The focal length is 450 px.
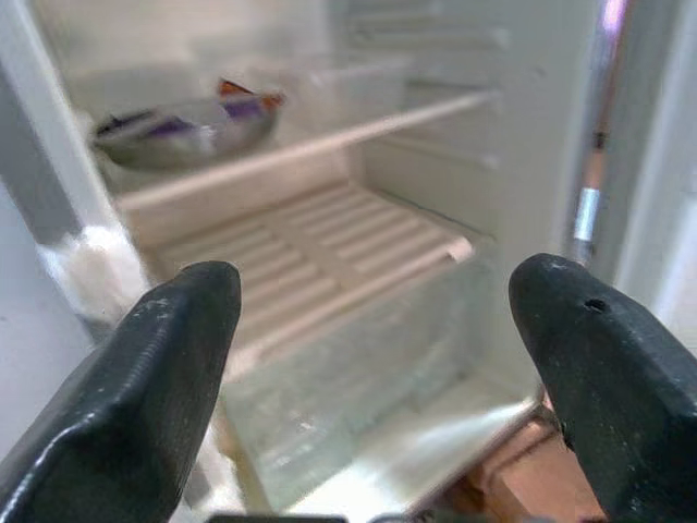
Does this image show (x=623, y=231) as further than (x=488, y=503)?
No

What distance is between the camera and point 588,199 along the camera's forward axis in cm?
41.4

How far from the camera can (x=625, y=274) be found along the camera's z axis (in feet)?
1.342

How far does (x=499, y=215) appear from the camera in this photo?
50.0 centimetres

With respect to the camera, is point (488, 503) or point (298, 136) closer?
point (298, 136)

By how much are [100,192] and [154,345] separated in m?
0.158

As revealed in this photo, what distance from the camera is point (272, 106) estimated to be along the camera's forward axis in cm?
32.9

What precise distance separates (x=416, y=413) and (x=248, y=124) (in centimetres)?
41.5

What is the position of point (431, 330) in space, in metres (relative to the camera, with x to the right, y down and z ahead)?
(0.093, 0.080, 0.508)

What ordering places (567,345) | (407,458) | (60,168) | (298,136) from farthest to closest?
1. (407,458)
2. (298,136)
3. (60,168)
4. (567,345)

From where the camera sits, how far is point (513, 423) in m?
0.559

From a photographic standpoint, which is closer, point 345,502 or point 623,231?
point 623,231

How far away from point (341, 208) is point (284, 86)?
234 mm

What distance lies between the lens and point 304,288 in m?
0.431

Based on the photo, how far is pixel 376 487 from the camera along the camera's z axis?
0.495 meters

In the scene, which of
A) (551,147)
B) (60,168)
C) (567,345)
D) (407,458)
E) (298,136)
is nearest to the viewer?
(567,345)

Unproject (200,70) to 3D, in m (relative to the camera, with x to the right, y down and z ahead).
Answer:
(-0.173, -0.219, 0.503)

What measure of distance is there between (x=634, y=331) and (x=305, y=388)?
0.384 metres

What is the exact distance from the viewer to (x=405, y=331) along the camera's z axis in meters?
0.480

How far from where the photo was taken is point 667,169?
13.58 inches

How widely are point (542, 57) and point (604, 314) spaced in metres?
0.402

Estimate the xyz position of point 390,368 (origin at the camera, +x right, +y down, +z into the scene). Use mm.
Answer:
(44, 120, 493)

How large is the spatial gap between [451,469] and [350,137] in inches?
15.45
